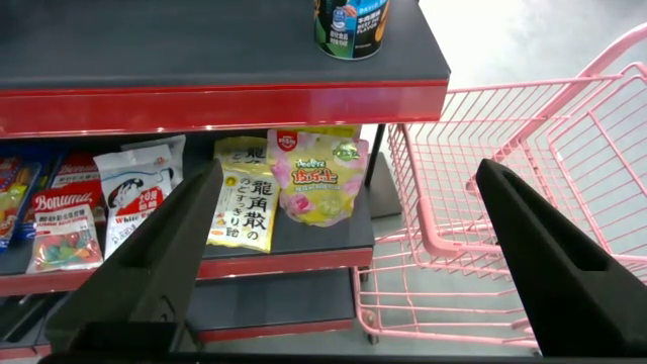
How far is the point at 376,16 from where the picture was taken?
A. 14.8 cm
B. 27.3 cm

B

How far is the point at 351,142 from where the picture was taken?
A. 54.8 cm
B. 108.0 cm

A

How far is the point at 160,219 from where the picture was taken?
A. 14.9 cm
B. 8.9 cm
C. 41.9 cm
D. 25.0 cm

B

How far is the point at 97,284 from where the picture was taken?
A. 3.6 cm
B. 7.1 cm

B

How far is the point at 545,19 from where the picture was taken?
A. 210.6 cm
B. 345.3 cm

A

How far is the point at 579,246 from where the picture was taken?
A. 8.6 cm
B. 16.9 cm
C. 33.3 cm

A

